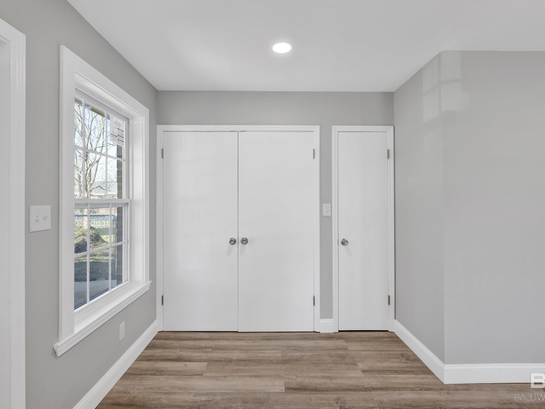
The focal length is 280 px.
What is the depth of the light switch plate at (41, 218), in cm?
136.0
